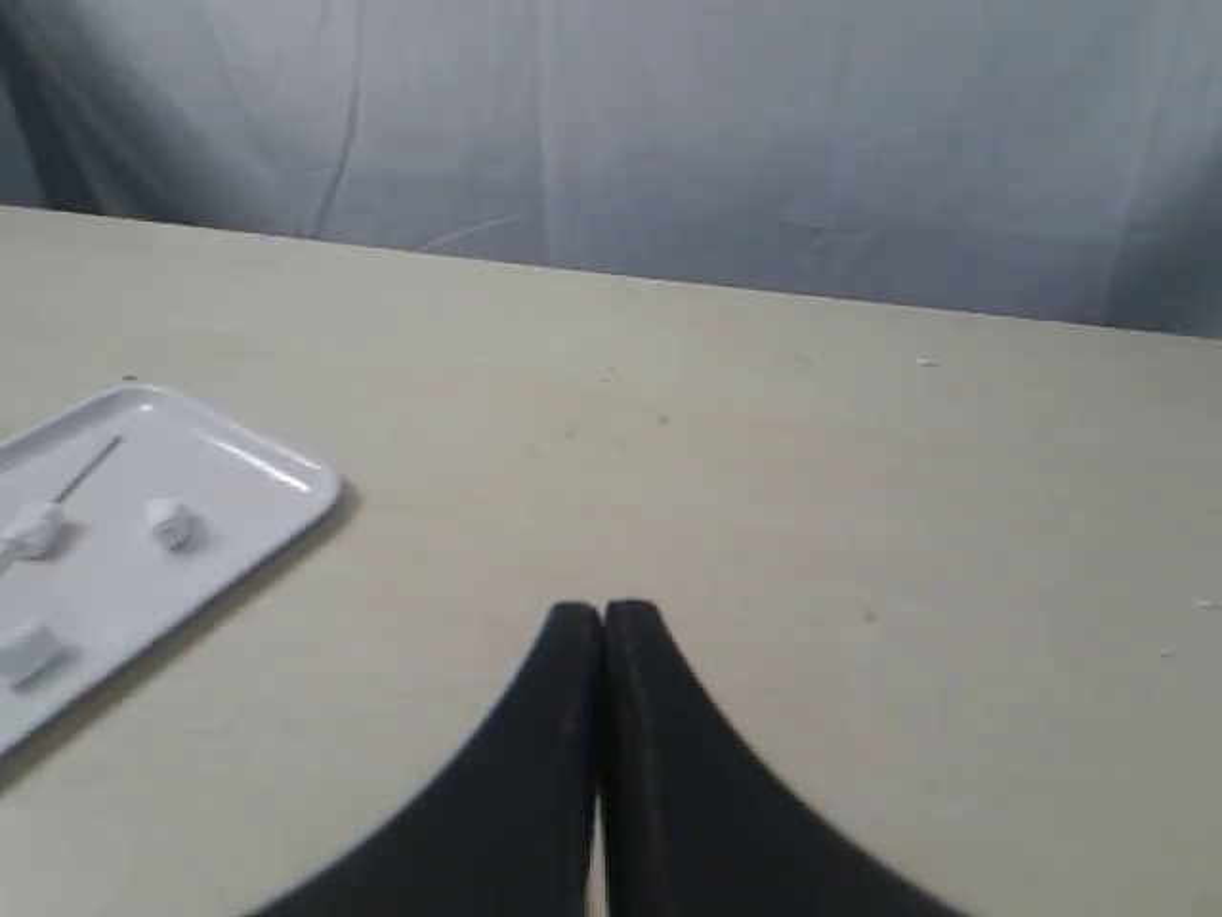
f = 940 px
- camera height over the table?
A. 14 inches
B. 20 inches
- A.
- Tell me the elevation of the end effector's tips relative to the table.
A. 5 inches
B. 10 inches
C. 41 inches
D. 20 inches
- B.
